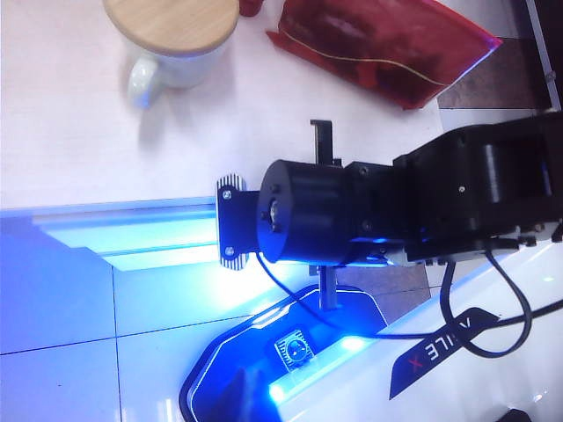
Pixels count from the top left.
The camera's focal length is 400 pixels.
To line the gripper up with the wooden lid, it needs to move 9 centimeters left.
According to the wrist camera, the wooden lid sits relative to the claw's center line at 5 centimeters up.
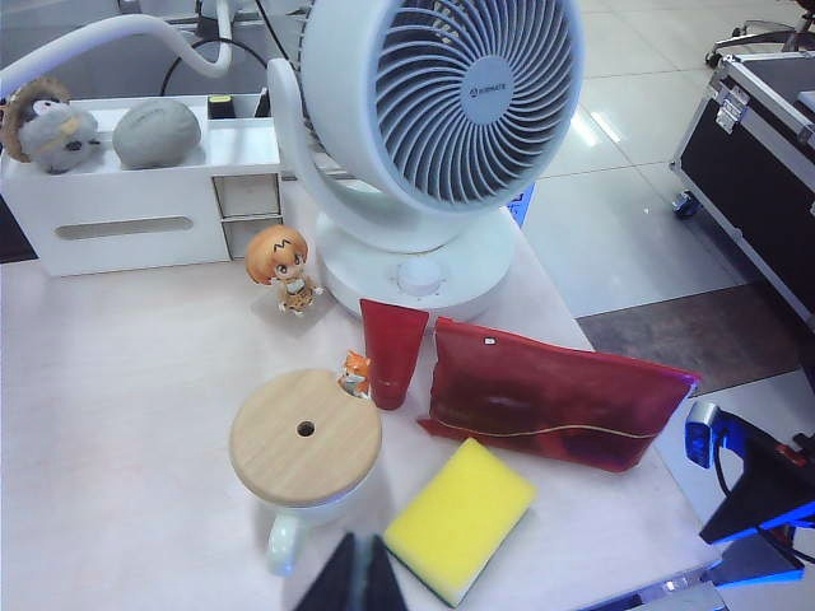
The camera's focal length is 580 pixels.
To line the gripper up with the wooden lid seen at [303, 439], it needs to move 7 centimeters left.
